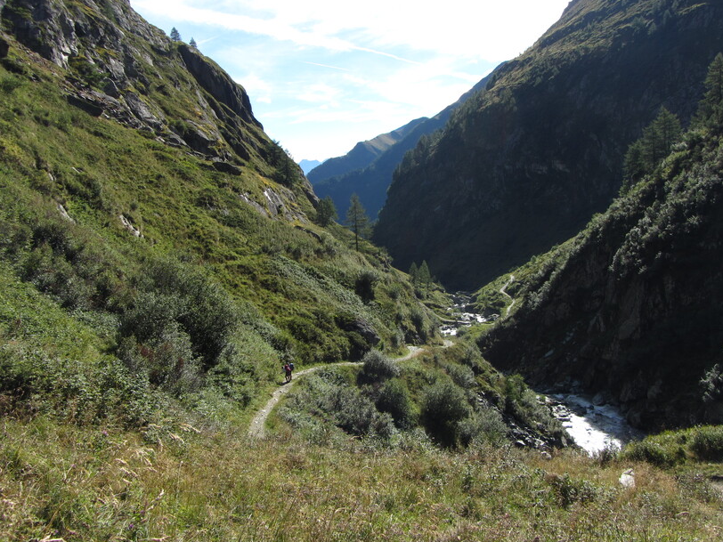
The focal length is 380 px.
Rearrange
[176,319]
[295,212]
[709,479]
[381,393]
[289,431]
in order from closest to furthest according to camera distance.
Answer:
[709,479] < [289,431] < [176,319] < [381,393] < [295,212]

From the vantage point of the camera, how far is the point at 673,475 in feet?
35.4

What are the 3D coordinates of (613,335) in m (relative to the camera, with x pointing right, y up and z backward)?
(30.17, -7.63, -46.97)

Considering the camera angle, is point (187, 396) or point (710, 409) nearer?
point (187, 396)

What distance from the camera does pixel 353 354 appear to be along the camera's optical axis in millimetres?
33256

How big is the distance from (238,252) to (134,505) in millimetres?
37335

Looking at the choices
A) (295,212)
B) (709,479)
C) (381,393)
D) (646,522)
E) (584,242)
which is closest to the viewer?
(646,522)

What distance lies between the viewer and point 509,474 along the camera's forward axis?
8964 mm

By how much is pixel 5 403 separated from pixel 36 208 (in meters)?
17.7

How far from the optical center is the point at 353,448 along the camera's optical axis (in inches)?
410

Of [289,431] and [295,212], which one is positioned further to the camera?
[295,212]

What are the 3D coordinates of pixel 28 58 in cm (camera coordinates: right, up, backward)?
(-4097, 2614, -4507)

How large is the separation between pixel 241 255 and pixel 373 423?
78.4ft

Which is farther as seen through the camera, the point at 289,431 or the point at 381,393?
the point at 381,393

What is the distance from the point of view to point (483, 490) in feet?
26.9

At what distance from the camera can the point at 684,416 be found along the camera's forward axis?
34.0 m

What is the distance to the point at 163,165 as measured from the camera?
46.0 meters

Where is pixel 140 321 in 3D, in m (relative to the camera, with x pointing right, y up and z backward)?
(-9.88, -2.25, -16.81)

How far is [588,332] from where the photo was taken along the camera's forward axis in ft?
167

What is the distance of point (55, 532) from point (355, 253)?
2582 inches

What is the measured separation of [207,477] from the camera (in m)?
5.58

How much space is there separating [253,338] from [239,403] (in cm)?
820

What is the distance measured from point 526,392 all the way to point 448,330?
35.0 metres
